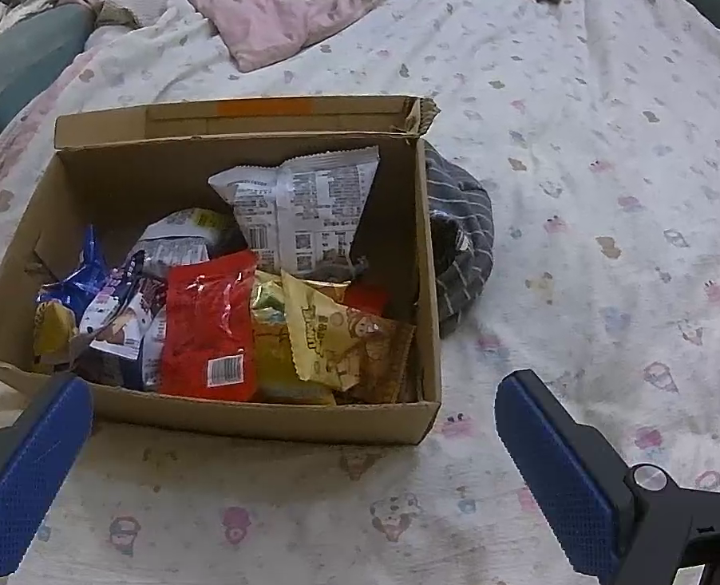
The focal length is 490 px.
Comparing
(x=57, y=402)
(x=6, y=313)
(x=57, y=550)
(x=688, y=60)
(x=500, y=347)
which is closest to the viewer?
(x=57, y=402)

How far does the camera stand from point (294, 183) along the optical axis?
32.0cm

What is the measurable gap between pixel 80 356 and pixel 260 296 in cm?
11.3

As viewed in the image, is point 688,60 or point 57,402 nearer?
point 57,402

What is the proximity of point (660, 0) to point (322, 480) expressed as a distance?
1.156 m

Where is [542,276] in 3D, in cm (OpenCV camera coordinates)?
(15.1, -1.0, 38.7)

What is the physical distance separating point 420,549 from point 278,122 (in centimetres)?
41.5

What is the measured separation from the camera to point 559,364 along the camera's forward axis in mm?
334

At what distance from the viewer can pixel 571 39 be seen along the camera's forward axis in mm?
840

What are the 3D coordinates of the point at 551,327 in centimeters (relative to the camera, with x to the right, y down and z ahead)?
(14.6, 2.9, 35.4)

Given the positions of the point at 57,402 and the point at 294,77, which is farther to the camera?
the point at 294,77

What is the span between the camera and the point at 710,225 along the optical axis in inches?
15.91

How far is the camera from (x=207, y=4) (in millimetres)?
863

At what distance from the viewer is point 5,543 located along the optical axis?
61 mm

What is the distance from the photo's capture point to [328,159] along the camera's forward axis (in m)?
0.324

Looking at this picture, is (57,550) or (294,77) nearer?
(57,550)

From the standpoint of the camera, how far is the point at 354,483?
0.281m

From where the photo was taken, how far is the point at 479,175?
1.621 ft

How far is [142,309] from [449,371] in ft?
0.693

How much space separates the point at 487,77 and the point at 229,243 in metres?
0.505

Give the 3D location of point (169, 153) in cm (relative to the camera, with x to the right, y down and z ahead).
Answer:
(-13.7, -9.9, 32.7)

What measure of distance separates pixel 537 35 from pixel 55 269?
3.020 feet

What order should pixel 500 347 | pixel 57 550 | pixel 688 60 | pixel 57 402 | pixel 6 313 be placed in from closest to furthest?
1. pixel 57 402
2. pixel 57 550
3. pixel 6 313
4. pixel 500 347
5. pixel 688 60
